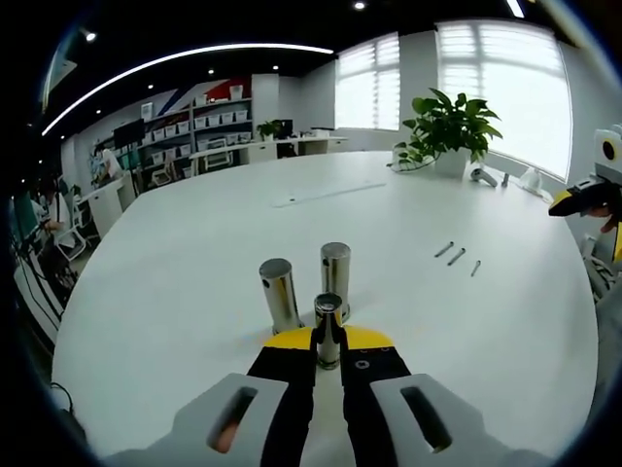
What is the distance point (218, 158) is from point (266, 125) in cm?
122.9

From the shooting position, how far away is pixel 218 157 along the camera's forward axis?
330.5 cm

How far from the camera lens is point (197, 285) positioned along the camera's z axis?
18.8 cm

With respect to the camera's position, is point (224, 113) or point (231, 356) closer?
point (231, 356)

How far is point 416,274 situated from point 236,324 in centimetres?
18.3

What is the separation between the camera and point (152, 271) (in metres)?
0.20

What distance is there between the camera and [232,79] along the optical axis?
360.5 cm

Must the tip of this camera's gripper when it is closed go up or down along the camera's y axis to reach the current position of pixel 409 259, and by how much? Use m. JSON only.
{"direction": "up", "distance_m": 0.032}

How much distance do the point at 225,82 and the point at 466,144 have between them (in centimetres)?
550.2

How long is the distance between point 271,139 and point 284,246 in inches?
126.89

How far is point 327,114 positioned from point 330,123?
262 mm

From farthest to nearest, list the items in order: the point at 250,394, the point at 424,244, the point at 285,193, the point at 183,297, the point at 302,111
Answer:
1. the point at 302,111
2. the point at 285,193
3. the point at 424,244
4. the point at 183,297
5. the point at 250,394

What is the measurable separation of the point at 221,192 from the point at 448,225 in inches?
20.73

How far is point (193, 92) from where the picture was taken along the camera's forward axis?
3341 mm

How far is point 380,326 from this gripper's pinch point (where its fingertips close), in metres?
0.06

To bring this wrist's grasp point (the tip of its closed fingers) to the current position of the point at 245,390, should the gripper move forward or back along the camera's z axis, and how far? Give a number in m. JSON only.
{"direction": "back", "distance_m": 0.065}

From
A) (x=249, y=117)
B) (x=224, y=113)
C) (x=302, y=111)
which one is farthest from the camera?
(x=302, y=111)

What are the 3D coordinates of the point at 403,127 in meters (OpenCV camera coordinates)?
(1.136, -1.577, 2.516)

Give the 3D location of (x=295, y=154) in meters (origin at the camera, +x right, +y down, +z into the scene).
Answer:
(-0.577, -1.637, 3.804)

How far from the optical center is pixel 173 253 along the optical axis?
23.8 cm

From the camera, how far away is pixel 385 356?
0.236ft

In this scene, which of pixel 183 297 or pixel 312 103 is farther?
pixel 312 103

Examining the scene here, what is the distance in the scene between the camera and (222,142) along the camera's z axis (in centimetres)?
348.8

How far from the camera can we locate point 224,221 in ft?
1.07

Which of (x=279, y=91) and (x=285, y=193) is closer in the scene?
(x=285, y=193)

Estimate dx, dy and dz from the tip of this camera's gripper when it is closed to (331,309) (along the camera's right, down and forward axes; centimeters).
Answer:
(0.0, -2.1, -1.4)

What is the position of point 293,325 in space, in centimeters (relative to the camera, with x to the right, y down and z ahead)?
(-2.2, 6.3, 13.7)
